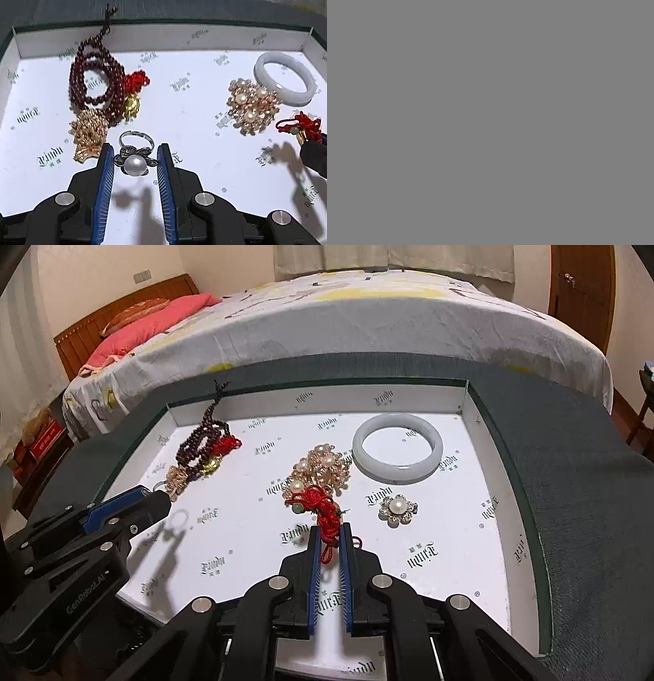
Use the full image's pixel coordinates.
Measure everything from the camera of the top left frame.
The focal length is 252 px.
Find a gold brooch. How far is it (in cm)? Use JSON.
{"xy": [89, 132], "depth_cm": 15.8}
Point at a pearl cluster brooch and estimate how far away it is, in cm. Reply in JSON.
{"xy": [251, 104], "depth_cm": 18.5}
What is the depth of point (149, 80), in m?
0.21
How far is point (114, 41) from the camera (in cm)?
22.4
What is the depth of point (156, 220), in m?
0.13
